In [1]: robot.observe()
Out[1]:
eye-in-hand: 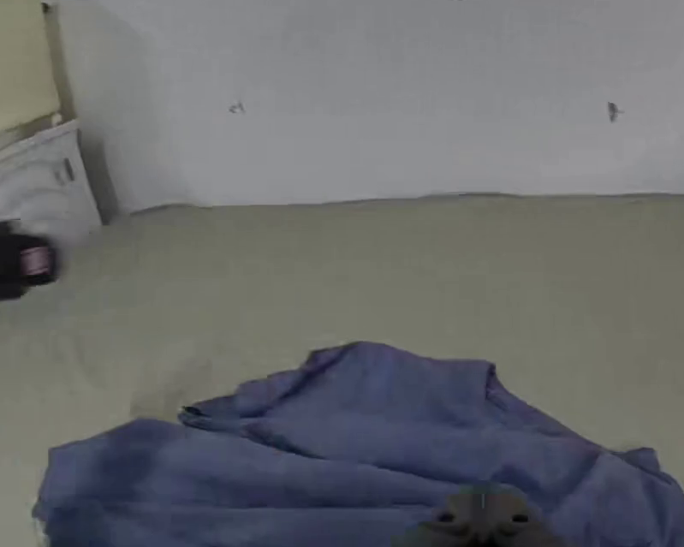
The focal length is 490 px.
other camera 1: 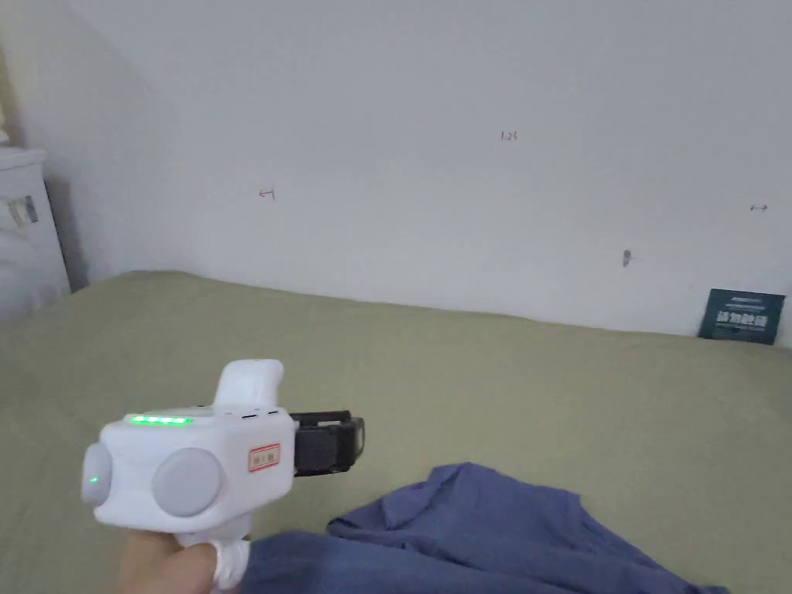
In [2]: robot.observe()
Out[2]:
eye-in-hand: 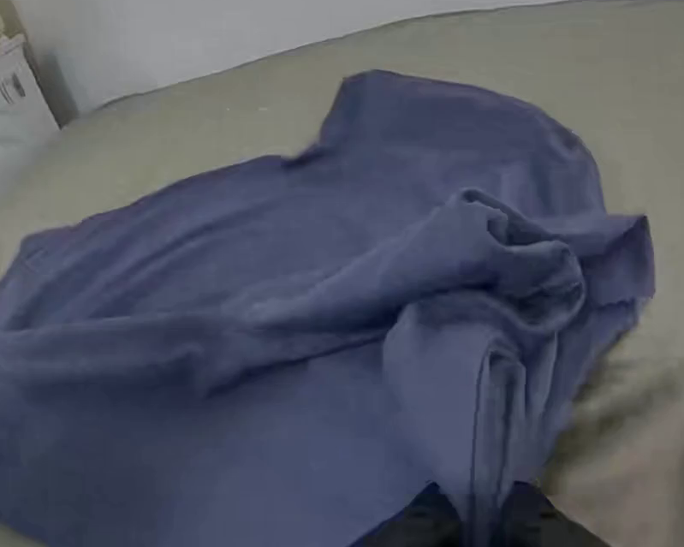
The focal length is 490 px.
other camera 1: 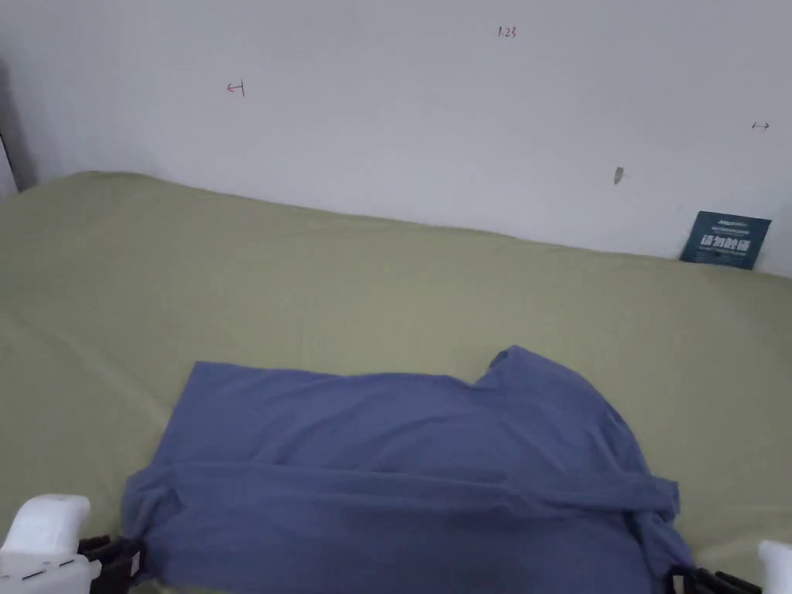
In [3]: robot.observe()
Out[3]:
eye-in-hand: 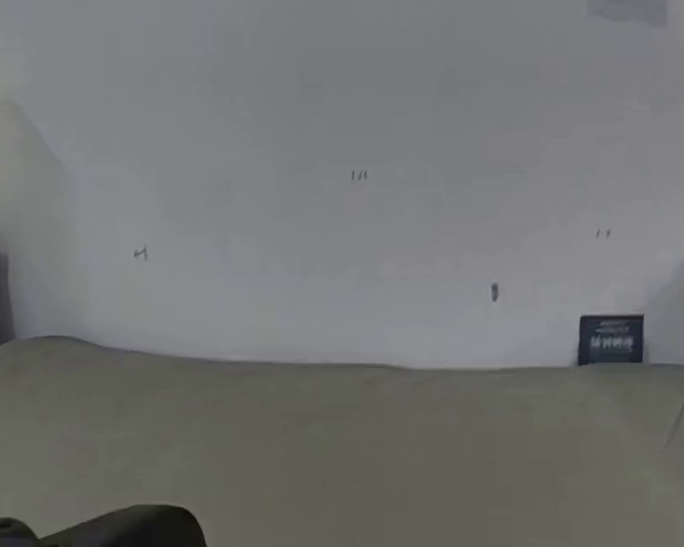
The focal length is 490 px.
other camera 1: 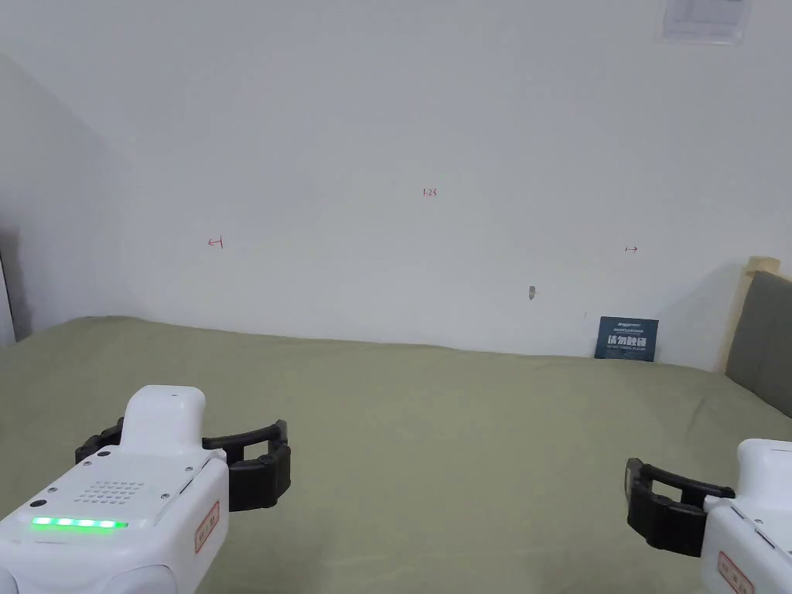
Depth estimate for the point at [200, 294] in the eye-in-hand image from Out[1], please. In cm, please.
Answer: 86.6 cm
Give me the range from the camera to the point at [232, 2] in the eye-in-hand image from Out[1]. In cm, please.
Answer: 117.3 cm
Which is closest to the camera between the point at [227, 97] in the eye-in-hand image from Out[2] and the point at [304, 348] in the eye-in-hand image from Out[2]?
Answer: the point at [304, 348] in the eye-in-hand image from Out[2]
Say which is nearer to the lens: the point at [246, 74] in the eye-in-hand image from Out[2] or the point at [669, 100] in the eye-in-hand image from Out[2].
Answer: the point at [669, 100] in the eye-in-hand image from Out[2]
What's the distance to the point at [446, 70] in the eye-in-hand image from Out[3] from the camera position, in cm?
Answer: 108.8 cm
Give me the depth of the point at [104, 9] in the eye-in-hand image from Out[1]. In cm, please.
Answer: 135.0 cm
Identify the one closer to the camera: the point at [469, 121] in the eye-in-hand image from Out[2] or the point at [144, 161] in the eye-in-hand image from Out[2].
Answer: the point at [469, 121] in the eye-in-hand image from Out[2]
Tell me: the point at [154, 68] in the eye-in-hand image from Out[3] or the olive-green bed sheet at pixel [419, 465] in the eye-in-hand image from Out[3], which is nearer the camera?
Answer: the olive-green bed sheet at pixel [419, 465] in the eye-in-hand image from Out[3]
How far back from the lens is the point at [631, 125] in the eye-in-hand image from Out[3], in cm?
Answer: 100.0 cm
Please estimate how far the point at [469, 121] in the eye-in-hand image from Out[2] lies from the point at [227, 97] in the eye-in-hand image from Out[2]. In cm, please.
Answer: 59.5 cm
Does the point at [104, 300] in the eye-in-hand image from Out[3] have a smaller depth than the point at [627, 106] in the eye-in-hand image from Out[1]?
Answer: no
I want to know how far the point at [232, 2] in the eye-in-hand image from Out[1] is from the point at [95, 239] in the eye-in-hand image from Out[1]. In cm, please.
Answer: 75.6 cm
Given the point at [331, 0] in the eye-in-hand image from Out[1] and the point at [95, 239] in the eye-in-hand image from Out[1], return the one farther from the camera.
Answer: the point at [95, 239] in the eye-in-hand image from Out[1]
